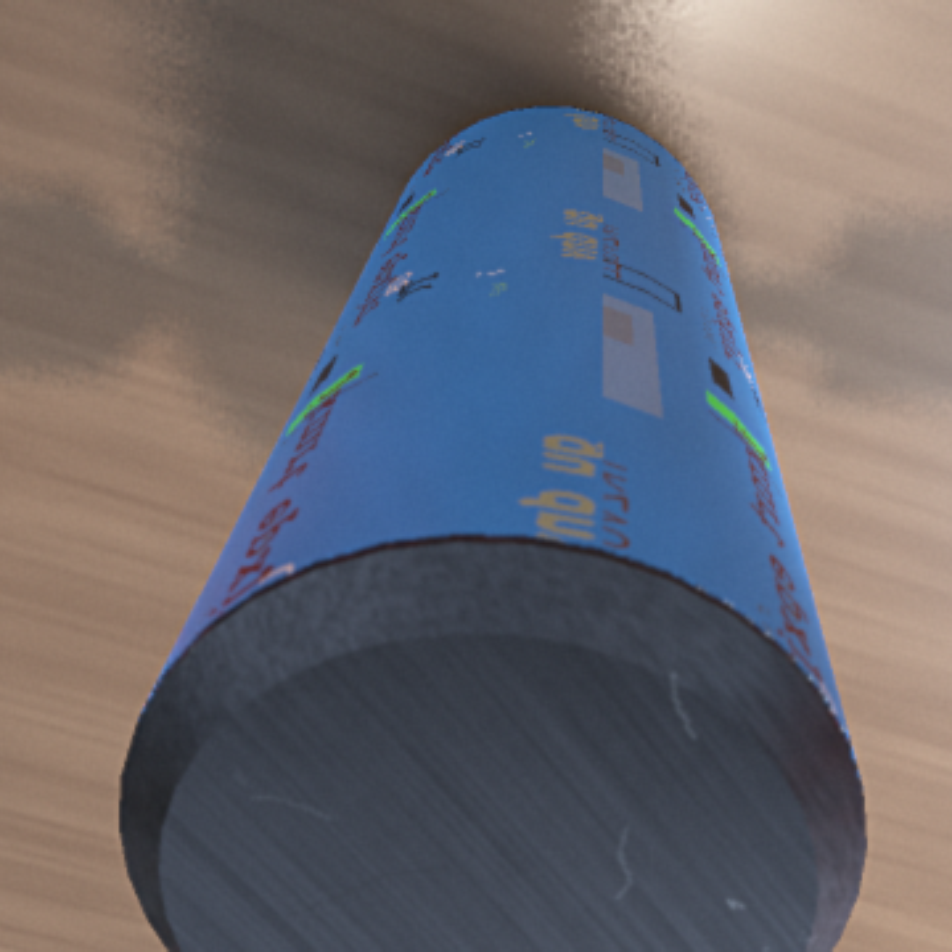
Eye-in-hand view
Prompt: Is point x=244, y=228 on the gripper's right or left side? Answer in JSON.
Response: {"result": "left"}

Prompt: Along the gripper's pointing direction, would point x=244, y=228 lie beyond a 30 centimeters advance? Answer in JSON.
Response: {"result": false}

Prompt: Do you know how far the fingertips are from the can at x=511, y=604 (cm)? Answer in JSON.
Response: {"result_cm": 2.9}

